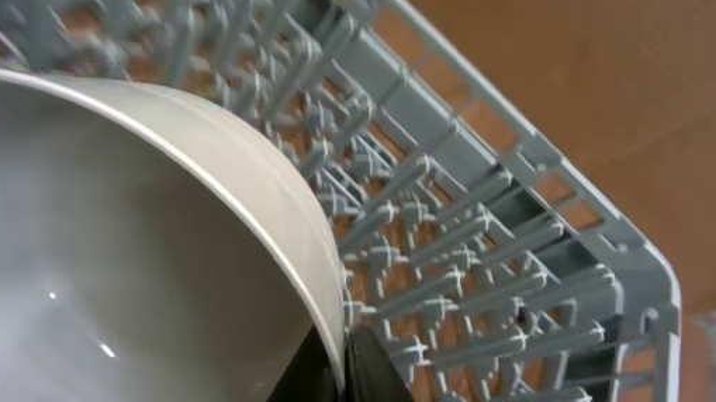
Of the spot at (528, 399) and the spot at (635, 93), the one in front from the camera's view is the spot at (528, 399).
Of the spot at (163, 323) and the spot at (321, 135), the one in front from the camera's view is the spot at (163, 323).
Of the spot at (327, 124) and the spot at (642, 221), the one in front from the camera's view is the spot at (327, 124).
A straight line from the spot at (327, 124) to the spot at (528, 399) would be 23.8 cm long.
The depth at the spot at (363, 270) is 32.5 cm.
